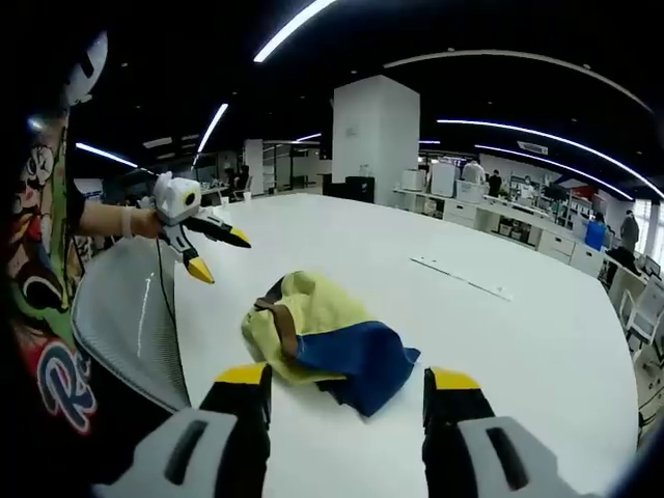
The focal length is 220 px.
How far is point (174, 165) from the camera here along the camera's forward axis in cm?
425.6

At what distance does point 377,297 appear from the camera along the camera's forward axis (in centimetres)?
40.6

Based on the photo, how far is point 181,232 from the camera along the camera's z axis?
11.06 inches

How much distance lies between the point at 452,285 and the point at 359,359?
13.18 inches

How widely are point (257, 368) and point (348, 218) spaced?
95.5 cm

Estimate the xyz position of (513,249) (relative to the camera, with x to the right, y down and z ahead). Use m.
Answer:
(0.707, -0.068, 0.720)

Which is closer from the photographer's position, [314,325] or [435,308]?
[314,325]

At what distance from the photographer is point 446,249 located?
66.0 centimetres

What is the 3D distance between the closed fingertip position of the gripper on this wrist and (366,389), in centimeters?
9.9

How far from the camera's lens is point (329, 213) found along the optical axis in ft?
3.647

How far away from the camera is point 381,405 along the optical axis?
0.619ft

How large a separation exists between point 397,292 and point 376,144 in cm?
276.4

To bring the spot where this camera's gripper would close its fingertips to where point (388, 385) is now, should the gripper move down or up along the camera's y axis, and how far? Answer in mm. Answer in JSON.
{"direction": "down", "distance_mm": 69}

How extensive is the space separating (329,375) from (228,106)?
191.95 inches

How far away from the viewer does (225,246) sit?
64.9cm

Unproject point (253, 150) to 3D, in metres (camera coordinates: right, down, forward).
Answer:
(-2.473, -3.128, 5.006)

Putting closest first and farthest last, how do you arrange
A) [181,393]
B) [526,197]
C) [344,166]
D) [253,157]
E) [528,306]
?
[181,393], [528,306], [344,166], [526,197], [253,157]

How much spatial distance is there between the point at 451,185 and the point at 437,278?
2.157m

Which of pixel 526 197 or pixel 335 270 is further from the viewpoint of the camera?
pixel 526 197

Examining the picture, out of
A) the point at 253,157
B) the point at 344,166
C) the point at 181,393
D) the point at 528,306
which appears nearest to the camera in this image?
the point at 181,393

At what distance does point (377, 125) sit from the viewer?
2.491 meters

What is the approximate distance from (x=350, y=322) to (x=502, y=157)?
22.539 feet

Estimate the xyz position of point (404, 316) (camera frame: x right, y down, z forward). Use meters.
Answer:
(0.100, 0.086, 0.351)

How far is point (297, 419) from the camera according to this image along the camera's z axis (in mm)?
183

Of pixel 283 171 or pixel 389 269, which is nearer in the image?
pixel 389 269

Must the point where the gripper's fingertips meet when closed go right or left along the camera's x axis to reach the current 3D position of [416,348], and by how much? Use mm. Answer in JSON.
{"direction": "right", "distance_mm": 91}

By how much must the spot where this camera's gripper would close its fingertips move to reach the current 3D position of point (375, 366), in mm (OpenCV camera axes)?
(20, 49, 81)
